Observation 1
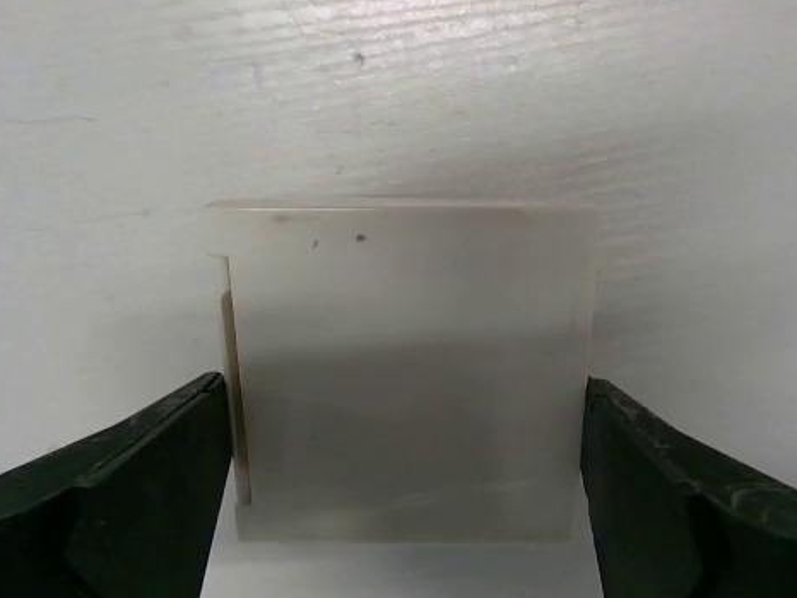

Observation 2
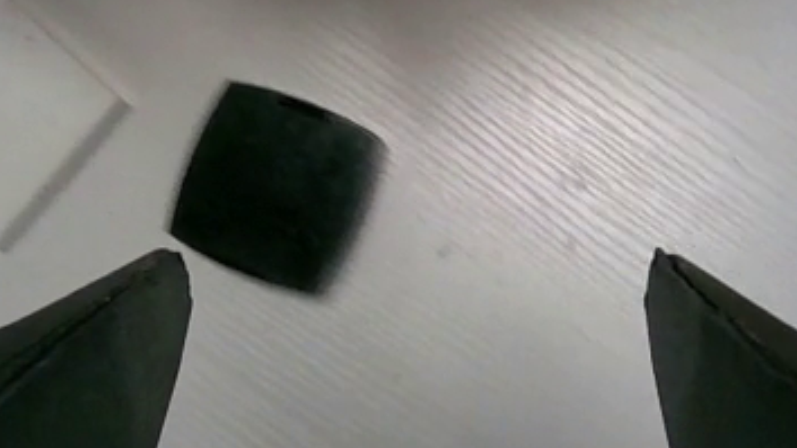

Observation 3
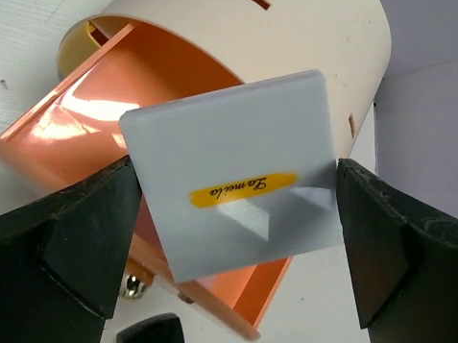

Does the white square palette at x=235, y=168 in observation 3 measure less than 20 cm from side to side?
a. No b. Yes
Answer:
b. Yes
